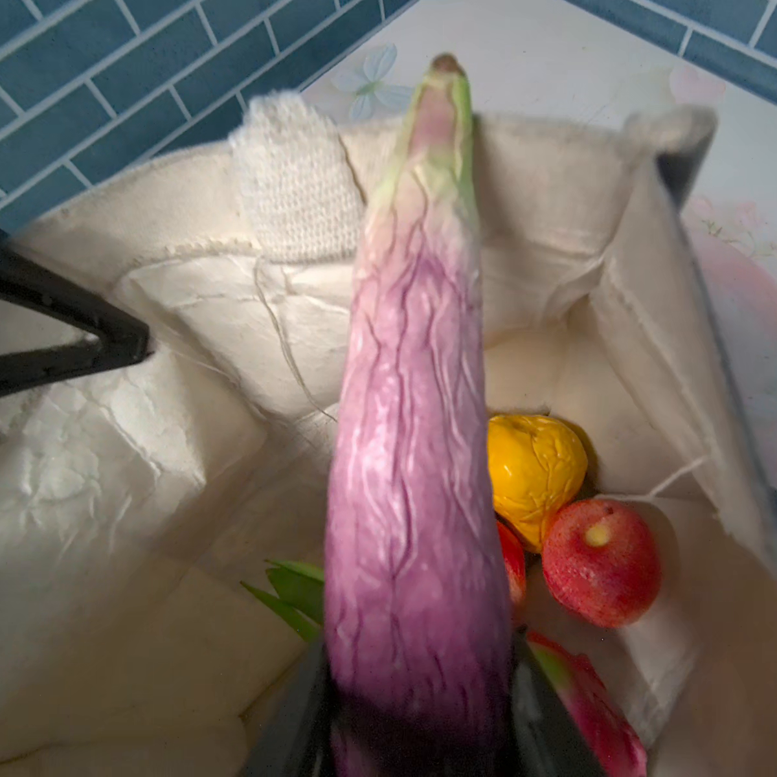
1. Which way must the camera pan, left or right, for the red apple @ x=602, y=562 to arrive at the middle of the frame?
Right.
2. If the camera pans left, does the red apple leave the frame earlier or later than whatever is at the centre right now?
Earlier.
3. Which way should the yellow fruit @ x=537, y=457 slide to reach the farther side edge of the photo, right or left?
Left.
